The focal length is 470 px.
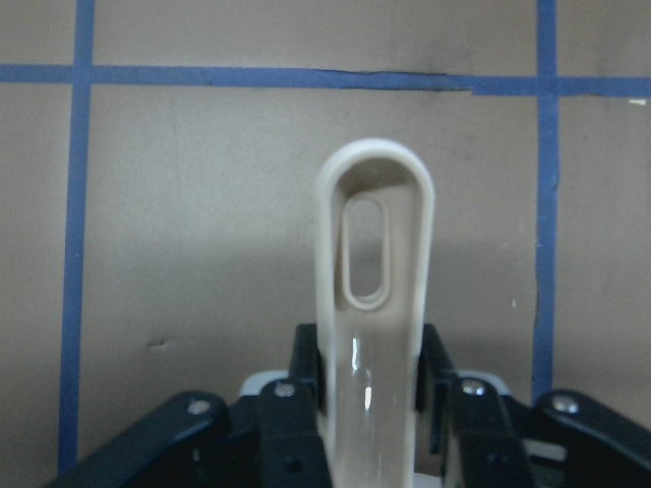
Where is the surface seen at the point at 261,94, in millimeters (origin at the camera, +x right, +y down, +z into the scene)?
(-37, -81, 255)

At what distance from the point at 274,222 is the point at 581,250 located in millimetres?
157

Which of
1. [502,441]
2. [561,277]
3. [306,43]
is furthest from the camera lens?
[306,43]

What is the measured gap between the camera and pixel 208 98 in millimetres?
256

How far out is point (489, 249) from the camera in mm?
239

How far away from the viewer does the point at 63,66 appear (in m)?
0.258

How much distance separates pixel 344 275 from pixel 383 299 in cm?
1.6

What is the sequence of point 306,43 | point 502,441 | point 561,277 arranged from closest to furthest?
1. point 502,441
2. point 561,277
3. point 306,43

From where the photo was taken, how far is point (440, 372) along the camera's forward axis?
124 mm

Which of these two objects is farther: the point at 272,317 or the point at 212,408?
the point at 272,317

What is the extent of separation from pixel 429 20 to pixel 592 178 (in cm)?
11.8

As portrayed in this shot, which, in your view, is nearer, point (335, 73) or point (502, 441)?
point (502, 441)

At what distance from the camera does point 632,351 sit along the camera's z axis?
0.762ft

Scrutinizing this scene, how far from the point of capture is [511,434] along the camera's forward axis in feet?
0.290

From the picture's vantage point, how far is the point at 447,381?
11.8 centimetres

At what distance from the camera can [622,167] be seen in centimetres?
23.6

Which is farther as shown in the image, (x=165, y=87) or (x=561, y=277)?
(x=165, y=87)

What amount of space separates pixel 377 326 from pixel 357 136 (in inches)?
4.87

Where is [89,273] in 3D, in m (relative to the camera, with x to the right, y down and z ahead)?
(-0.129, 0.017, 0.251)

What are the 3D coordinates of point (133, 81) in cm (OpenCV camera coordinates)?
(-10.7, -8.8, 25.7)

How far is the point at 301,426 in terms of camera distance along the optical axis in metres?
0.093

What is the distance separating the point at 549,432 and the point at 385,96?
7.46 inches

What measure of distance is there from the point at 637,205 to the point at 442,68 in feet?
0.394
